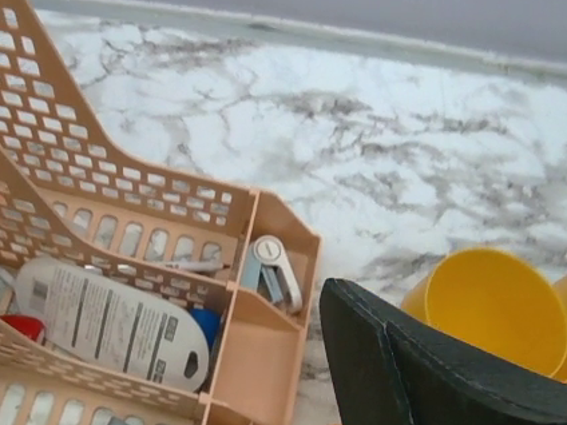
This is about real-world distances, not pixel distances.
The distance separating point (556, 334) and point (92, 55) is roughly 19 inches.
Relative to point (86, 306), point (270, 235) is further back by 3 inches.
In camera coordinates, point (26, 42) has a depth of 22 inches.
